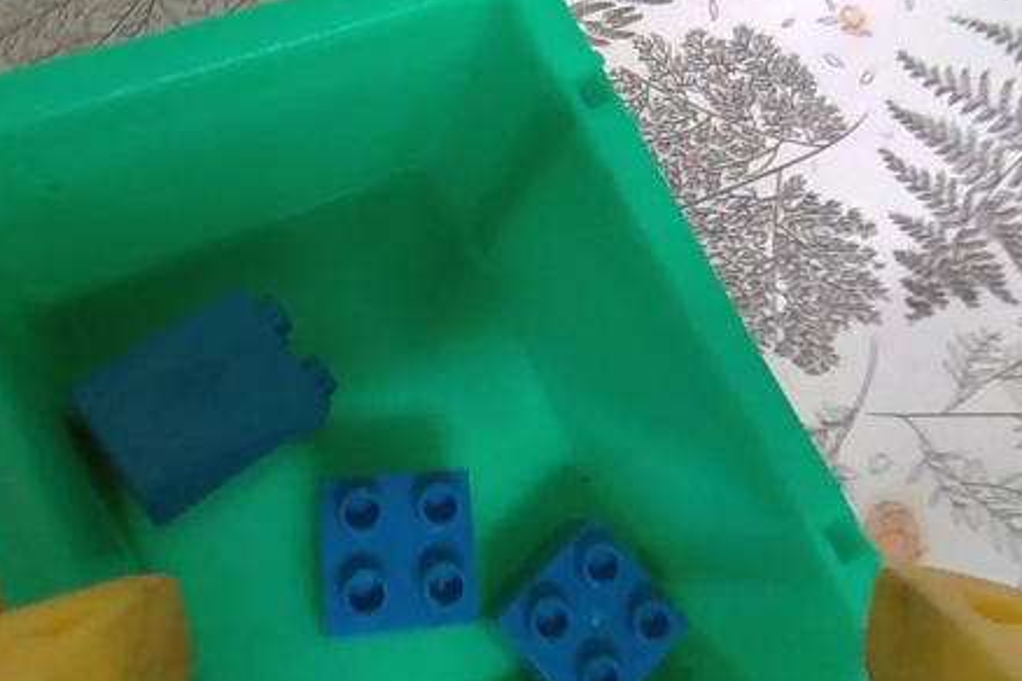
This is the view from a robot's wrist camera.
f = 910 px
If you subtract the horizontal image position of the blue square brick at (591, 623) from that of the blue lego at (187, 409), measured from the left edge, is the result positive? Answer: No.
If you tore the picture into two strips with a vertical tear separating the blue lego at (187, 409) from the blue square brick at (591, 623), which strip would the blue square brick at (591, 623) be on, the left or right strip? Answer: Right.
